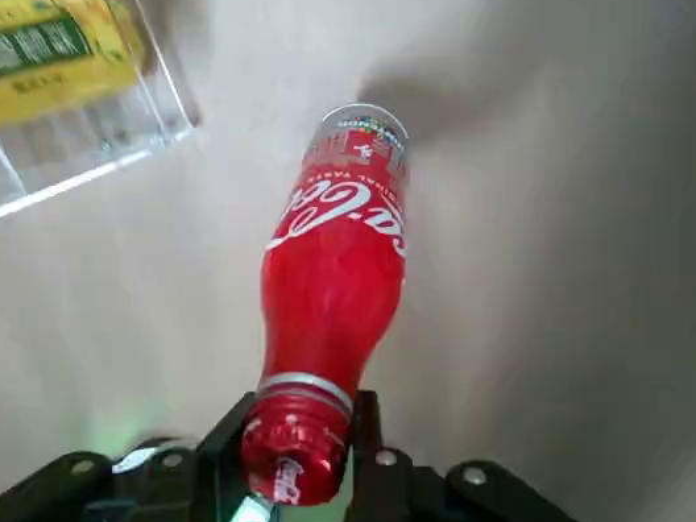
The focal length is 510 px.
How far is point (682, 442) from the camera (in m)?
0.379
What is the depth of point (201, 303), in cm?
41.1
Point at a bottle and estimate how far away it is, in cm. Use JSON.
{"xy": [331, 276], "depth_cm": 15.7}
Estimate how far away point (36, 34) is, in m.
0.238
